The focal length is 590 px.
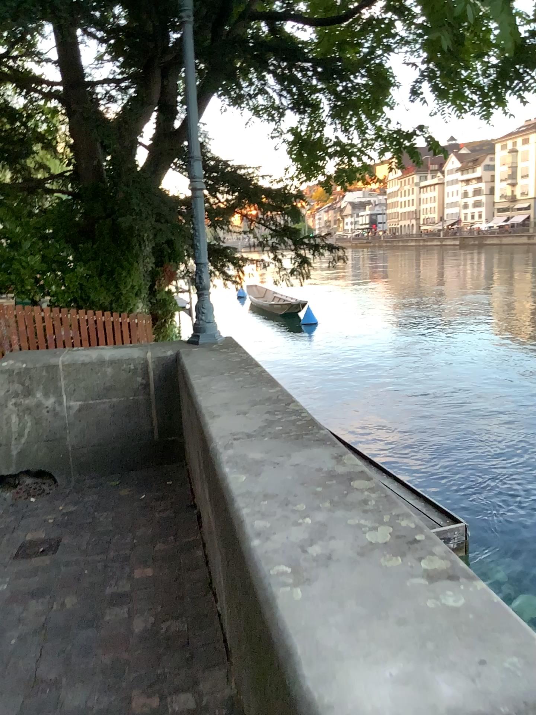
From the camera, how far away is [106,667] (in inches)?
80.3

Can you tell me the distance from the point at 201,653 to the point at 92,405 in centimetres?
212

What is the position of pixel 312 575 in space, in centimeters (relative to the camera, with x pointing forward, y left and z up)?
(122, -9, -46)

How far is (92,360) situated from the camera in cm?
384

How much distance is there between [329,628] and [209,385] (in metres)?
1.91

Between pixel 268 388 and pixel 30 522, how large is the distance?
1.59 meters

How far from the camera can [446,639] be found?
101cm

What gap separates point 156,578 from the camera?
259 centimetres

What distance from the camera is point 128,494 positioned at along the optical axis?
3.58m

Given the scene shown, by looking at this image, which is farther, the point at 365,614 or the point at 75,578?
the point at 75,578

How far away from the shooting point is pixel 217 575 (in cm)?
178

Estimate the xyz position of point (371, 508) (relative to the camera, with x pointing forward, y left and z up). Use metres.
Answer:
(1.50, -0.26, -0.40)

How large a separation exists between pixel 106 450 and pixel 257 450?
222 centimetres

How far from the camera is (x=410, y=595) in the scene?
1.13 m

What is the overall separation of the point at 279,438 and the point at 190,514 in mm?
1308

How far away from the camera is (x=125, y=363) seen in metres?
3.89

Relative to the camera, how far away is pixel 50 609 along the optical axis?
2.40 metres

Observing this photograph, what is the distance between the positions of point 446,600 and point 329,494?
528mm

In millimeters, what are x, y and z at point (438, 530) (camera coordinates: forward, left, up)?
(1372, -396, -418)
